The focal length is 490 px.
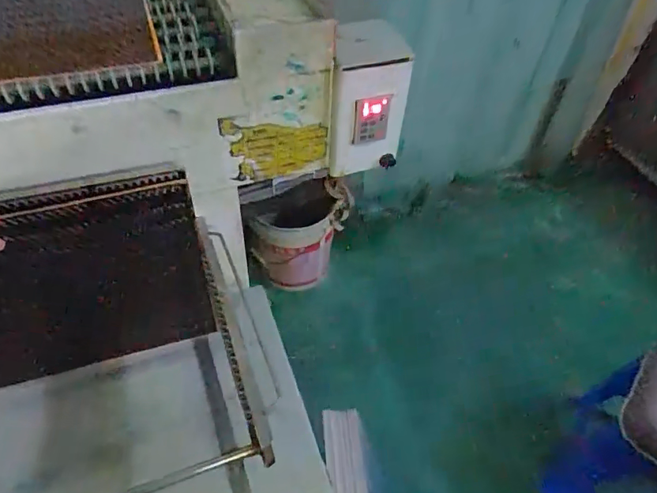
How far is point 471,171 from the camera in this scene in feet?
4.900

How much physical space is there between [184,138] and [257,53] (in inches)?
6.33

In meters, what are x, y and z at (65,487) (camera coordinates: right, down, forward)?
(-0.411, 0.378, 0.760)

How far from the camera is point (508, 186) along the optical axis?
1.438 meters

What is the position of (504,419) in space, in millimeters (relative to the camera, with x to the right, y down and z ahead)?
(527, 517, 1449)

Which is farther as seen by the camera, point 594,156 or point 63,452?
point 594,156

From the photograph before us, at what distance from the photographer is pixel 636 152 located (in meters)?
1.211

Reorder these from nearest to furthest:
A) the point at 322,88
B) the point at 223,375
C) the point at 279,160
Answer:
the point at 322,88 → the point at 279,160 → the point at 223,375

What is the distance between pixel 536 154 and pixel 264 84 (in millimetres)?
999

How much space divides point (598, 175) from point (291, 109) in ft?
3.259

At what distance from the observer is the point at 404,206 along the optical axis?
1589 mm

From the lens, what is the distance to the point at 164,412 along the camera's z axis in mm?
865

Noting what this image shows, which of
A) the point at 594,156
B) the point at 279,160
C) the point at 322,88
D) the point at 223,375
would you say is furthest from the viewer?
the point at 594,156

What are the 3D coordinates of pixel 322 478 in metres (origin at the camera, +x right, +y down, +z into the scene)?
(-0.009, 0.368, 0.771)

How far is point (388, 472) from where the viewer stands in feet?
4.783

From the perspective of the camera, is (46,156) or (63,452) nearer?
(46,156)

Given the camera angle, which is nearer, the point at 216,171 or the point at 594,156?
the point at 216,171

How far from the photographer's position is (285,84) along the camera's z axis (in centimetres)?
69.6

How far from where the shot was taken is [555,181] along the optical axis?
1391 millimetres

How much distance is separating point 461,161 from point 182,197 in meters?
1.073

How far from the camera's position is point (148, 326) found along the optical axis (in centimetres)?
87.1

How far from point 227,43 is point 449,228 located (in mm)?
1026

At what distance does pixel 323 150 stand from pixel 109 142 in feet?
1.044
